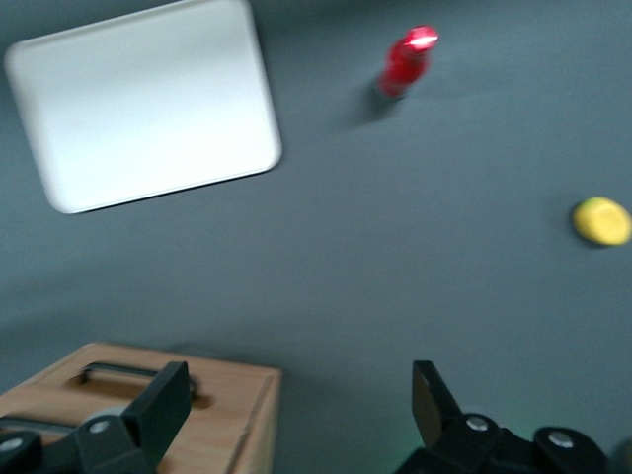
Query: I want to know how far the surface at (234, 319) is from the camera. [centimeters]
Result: 65.6 cm
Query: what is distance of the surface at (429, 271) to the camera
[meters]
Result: 0.635 m
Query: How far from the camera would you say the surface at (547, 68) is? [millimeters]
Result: 587 mm
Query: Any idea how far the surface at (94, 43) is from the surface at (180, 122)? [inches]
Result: 7.1 in
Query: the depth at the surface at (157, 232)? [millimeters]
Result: 638 mm
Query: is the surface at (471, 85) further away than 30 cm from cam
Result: yes
